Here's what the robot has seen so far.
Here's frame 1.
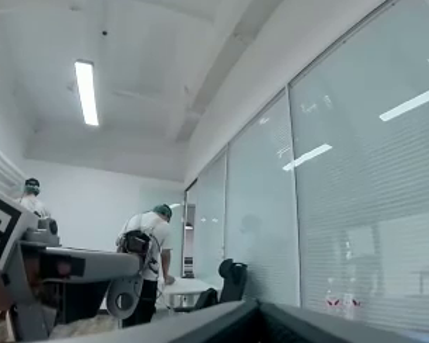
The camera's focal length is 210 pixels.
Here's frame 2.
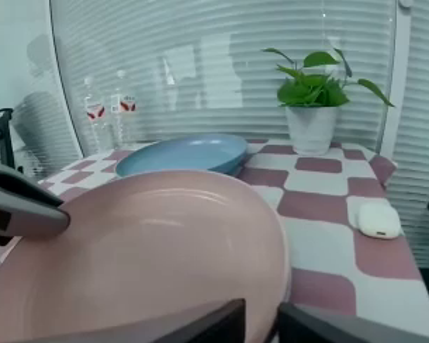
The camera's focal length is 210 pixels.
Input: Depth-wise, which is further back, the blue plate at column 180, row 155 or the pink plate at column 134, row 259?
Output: The blue plate sits farther back.
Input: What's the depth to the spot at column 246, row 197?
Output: Roughly 193 mm.
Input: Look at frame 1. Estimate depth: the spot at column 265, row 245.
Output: I'd say 1440 mm.
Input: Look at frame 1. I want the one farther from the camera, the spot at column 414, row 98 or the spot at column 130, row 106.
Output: The spot at column 130, row 106 lies farther out.
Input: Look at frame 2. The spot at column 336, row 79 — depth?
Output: Its depth is about 400 mm.
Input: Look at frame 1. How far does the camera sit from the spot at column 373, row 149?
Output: The camera is 789 mm from the spot at column 373, row 149.
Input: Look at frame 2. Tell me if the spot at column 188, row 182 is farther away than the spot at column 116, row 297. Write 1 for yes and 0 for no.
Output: 1
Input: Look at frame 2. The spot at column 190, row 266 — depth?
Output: I'd say 171 mm.
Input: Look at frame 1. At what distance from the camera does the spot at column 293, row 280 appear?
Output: Somewhere near 1096 mm.
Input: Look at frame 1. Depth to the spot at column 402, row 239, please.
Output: Roughly 581 mm from the viewpoint.
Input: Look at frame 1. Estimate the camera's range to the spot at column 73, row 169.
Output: Depth: 3590 mm.
